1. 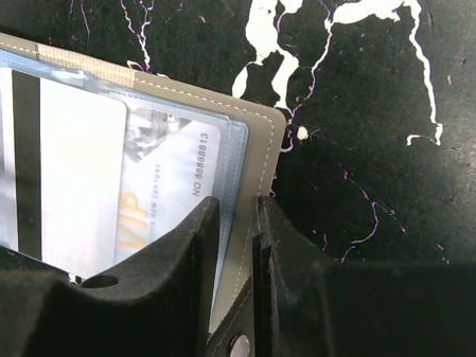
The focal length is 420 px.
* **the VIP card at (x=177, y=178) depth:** 6 in
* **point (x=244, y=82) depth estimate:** 6 in
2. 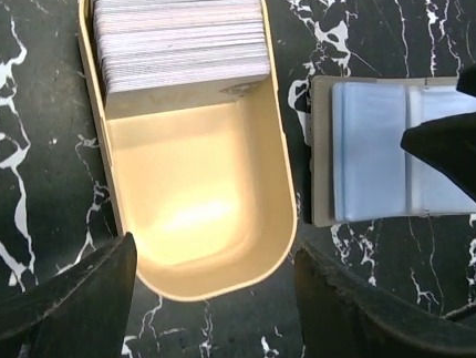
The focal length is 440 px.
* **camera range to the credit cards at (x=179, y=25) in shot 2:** 8 in
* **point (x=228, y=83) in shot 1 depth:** 6 in
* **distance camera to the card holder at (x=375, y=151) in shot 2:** 12 in
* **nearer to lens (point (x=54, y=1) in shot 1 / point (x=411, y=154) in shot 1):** point (x=411, y=154) in shot 1
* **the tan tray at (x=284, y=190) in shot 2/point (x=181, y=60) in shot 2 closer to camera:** point (x=181, y=60) in shot 2
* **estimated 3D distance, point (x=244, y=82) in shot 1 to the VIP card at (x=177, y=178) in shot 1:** 2 in
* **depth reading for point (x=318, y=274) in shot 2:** 4 in
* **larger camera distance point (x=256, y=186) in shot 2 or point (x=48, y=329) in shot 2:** point (x=256, y=186) in shot 2
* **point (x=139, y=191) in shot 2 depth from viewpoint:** 10 in
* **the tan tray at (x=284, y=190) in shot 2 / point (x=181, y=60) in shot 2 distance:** 4 in
